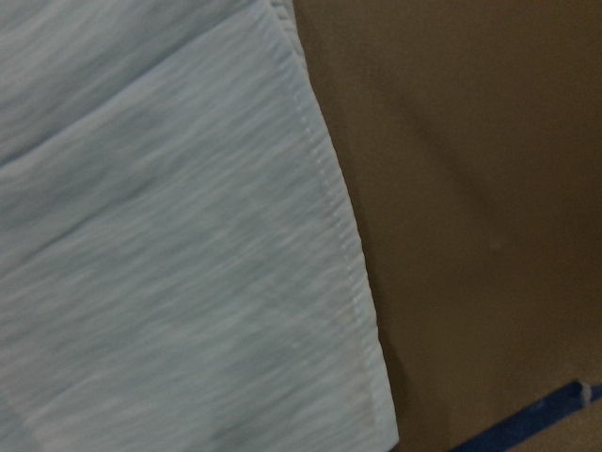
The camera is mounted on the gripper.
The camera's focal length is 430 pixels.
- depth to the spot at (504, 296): 147 millimetres
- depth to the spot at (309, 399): 147 millimetres
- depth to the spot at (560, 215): 148 millimetres
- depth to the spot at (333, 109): 149 millimetres
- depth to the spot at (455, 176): 148 millimetres
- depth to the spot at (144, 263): 147 millimetres
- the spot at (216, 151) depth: 147 millimetres
